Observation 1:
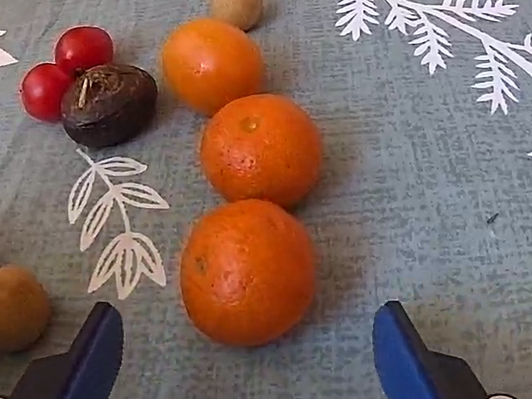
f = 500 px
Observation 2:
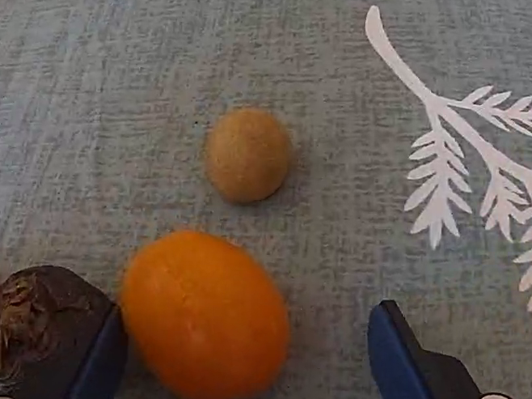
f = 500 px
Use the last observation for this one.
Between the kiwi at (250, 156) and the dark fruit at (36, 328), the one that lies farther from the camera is the kiwi.
